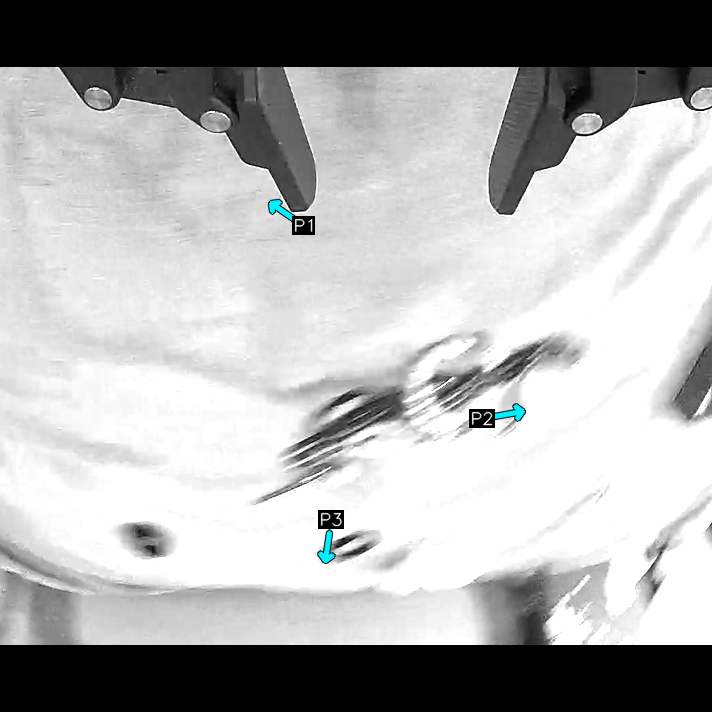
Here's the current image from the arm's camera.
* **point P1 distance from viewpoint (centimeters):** 18.2
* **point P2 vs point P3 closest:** point P2
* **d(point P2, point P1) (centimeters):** 23.9
